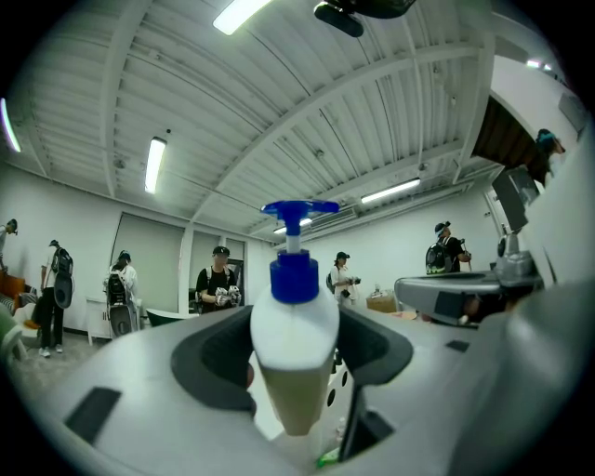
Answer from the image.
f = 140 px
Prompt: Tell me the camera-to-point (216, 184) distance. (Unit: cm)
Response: 215

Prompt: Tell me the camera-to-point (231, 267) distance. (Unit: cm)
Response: 381

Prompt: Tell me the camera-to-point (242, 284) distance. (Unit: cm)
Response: 394

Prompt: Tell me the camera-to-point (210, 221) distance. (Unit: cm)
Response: 328

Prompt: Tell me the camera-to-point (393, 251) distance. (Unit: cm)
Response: 312

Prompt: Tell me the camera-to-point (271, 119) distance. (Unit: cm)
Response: 134

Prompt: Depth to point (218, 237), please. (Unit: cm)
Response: 367

